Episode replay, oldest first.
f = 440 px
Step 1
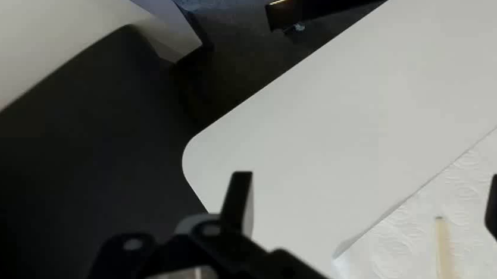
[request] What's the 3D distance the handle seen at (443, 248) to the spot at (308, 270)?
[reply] I'd say 48.5 centimetres.
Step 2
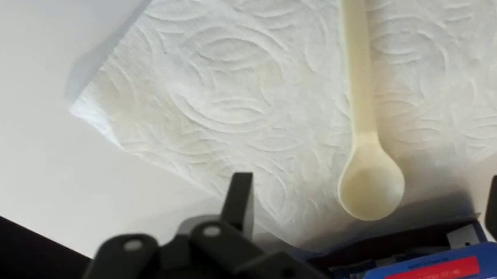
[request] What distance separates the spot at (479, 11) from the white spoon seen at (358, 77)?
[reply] About 5.5 centimetres apart.
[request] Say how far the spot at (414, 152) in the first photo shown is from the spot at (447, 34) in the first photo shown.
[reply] Just about 14.5 centimetres.
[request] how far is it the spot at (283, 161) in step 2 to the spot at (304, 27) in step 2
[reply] My estimate is 7.6 centimetres.
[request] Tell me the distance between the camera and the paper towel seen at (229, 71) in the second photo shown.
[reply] Looks like 19.3 centimetres.
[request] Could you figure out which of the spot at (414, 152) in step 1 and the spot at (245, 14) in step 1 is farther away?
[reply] The spot at (245, 14) in step 1 is further away.
